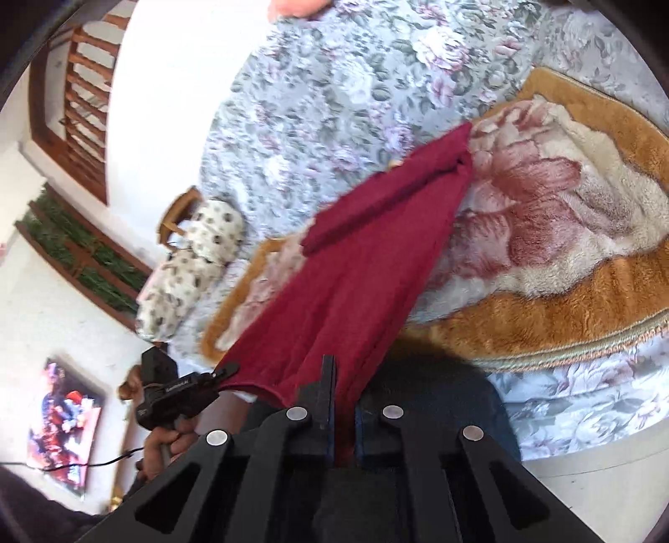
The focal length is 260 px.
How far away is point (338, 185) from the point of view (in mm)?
648

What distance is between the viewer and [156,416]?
0.854 ft

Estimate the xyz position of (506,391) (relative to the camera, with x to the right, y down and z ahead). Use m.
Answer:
(0.145, 0.081, 0.175)

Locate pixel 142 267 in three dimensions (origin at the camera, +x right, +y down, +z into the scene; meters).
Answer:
(-1.693, -0.259, 1.778)

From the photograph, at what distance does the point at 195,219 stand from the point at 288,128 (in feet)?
1.50

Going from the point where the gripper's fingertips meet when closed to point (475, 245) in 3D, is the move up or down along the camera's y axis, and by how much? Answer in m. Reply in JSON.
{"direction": "up", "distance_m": 0.084}

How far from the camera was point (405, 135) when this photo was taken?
1.565 ft

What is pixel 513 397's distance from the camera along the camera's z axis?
0.561 ft

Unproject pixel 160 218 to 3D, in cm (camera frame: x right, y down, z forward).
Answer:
(-136.5, -60.6, 159.7)

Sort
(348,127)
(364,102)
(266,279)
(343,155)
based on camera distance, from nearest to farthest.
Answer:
(364,102)
(348,127)
(343,155)
(266,279)

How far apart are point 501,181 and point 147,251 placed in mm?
2515

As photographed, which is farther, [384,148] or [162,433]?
[384,148]

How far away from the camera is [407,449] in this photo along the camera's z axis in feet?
0.20

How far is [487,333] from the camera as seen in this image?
172 mm

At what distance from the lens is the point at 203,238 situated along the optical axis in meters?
0.79

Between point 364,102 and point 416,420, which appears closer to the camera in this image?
point 416,420

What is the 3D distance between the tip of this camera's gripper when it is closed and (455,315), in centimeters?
12.1

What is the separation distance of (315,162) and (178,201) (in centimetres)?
104.8

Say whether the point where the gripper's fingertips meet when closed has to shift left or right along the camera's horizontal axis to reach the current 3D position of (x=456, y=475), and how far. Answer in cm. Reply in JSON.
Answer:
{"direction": "right", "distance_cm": 3.4}

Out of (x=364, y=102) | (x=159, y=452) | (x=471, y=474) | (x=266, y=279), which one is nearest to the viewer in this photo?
(x=471, y=474)

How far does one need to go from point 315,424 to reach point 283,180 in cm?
79.0

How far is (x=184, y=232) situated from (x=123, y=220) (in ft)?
4.24

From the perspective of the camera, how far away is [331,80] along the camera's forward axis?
1.549ft

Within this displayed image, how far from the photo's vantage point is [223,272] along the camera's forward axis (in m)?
0.85

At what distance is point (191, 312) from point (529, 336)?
36.15 inches

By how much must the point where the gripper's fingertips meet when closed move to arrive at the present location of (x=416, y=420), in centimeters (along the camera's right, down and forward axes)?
(2.5, 0.3, -5.6)
